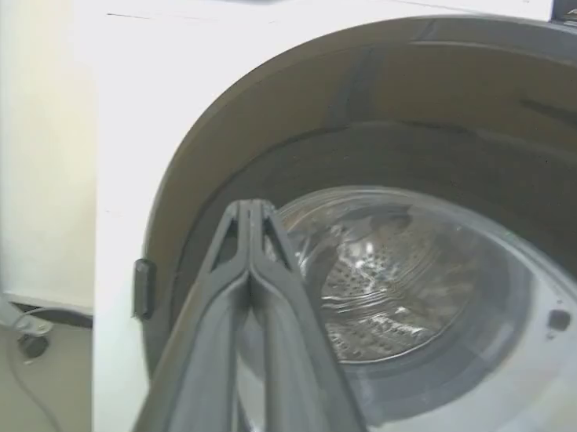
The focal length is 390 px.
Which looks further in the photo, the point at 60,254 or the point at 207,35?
the point at 60,254

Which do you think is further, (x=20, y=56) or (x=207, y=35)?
(x=20, y=56)

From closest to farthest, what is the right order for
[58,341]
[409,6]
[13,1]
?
1. [409,6]
2. [13,1]
3. [58,341]

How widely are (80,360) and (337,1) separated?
39.03 inches

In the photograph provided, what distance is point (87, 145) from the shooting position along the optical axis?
89.7cm

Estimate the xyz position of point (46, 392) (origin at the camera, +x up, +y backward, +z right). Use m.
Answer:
(-0.393, -0.826, -0.535)

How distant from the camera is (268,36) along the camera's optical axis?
1.102 ft

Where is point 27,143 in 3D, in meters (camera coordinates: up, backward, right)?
(0.178, -0.891, -0.650)

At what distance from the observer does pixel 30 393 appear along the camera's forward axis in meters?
0.816

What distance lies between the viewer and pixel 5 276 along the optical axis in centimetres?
100.6

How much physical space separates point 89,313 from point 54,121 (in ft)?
1.726

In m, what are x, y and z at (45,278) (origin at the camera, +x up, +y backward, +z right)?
(-0.175, -1.013, -0.668)

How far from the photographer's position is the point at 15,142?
0.889m

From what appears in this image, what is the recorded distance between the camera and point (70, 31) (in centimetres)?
81.2

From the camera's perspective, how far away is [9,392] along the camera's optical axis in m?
0.811

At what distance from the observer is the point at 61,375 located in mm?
878

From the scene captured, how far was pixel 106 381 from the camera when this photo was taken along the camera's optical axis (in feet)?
1.459

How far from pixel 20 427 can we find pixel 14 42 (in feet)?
2.762

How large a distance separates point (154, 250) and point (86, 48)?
0.708m

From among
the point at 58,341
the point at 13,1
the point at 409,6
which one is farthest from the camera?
the point at 58,341

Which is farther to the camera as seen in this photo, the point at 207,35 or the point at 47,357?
the point at 47,357

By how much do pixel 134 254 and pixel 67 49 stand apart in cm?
70.1

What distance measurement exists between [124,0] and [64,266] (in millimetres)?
880
